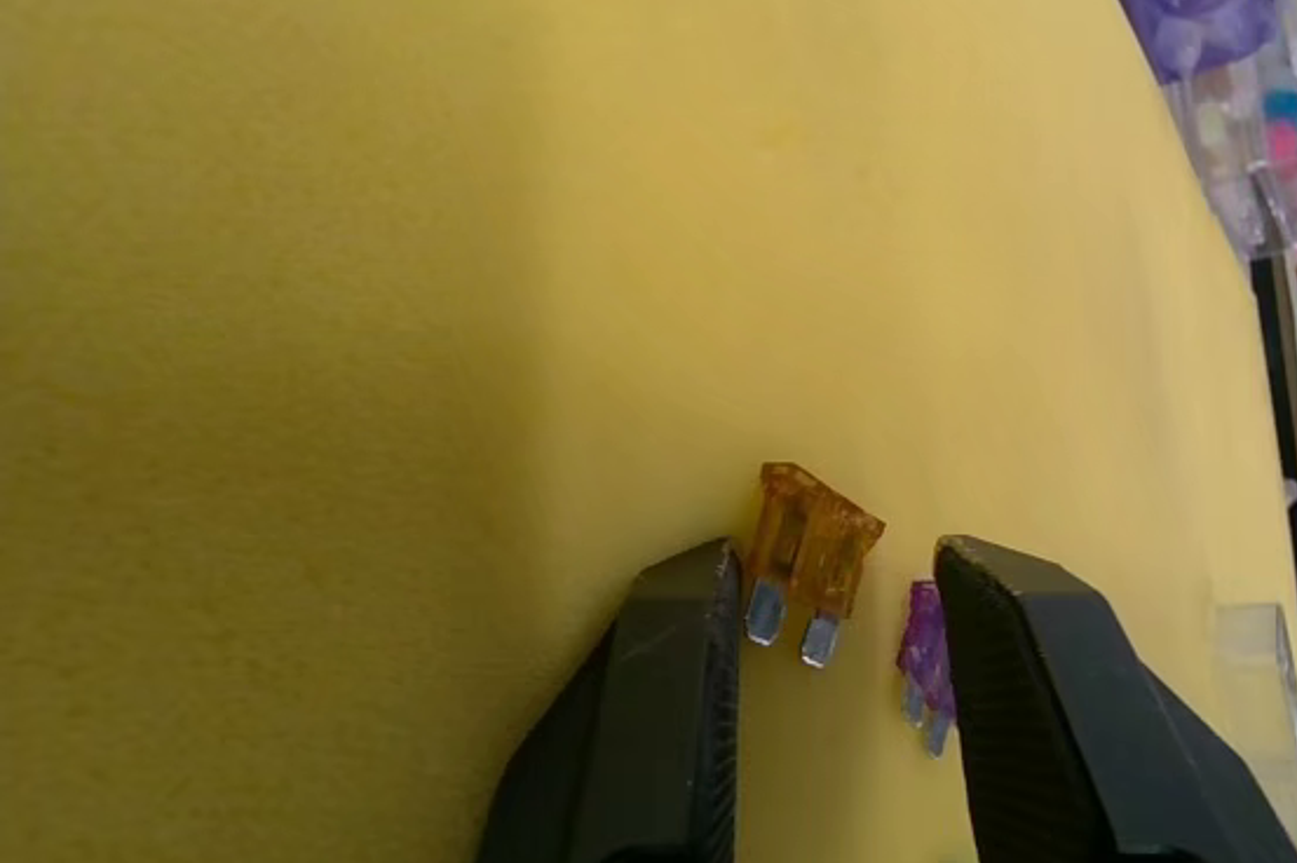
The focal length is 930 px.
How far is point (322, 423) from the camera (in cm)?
6.1
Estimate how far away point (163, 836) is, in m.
0.05
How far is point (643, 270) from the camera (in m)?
0.09
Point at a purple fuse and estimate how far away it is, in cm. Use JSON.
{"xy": [925, 650], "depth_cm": 11.9}
